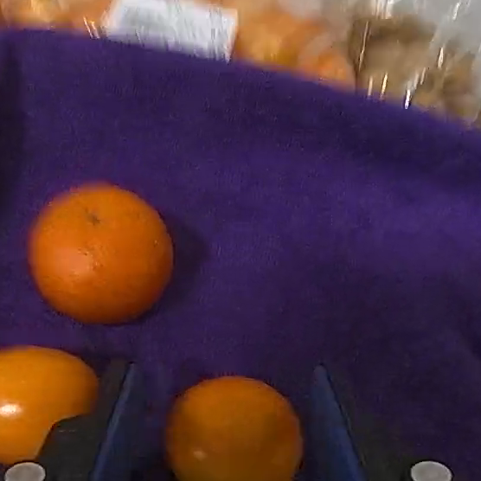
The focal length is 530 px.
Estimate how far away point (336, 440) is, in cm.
9.1
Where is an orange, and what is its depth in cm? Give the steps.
Position in the image: (98, 245)
Opposite edges: (28, 253), (172, 253)
Size in the image = 172 - 28 = 144 px
Physical size ≈ 4.1 cm
Depth = focal length · physical size / size in the image = 530 · 4.1 / 144 = 15.1 cm
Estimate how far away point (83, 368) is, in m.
0.125
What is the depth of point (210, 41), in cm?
20.8
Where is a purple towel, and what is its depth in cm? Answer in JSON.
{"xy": [396, 245], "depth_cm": 19.8}
